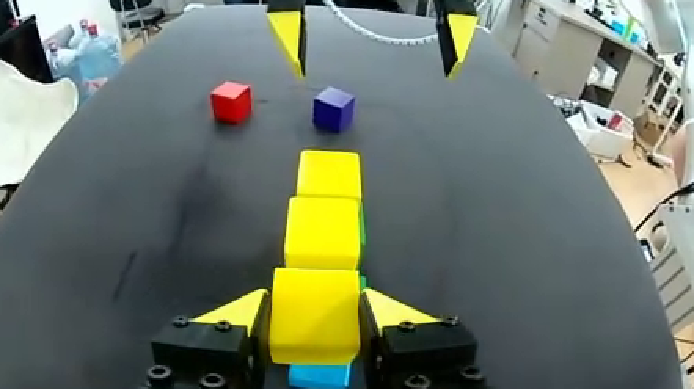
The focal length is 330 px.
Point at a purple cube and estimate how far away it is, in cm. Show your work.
Location: (335, 105)
Opposite edges: (329, 131), (337, 90)
Apparent size = √((337 - 329)² + (131 - 90)²) = 42 px
True size ≈ 4.2 cm
Distance from the camera = focal length · true size / apparent size = 330 · 4.2 / 42 = 33.0 cm
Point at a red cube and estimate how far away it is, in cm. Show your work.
Location: (233, 98)
Opposite edges: (211, 102), (252, 102)
Apparent size = 252 - 211 = 41 px
True size ≈ 4.3 cm
Distance from the camera = focal length · true size / apparent size = 330 · 4.3 / 41 = 34.6 cm
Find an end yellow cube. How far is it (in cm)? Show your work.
Location: (327, 173)
Opposite edges: (298, 172), (360, 176)
Apparent size = √((360 - 298)² + (176 - 172)²) = 62 px
True size ≈ 3.0 cm
Distance from the camera = focal length · true size / apparent size = 330 · 3.0 / 62 = 16.0 cm
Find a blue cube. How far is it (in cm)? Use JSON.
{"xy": [327, 380], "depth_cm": 14.0}
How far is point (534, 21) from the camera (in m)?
1.54
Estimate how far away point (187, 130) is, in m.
0.33
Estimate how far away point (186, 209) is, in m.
0.25
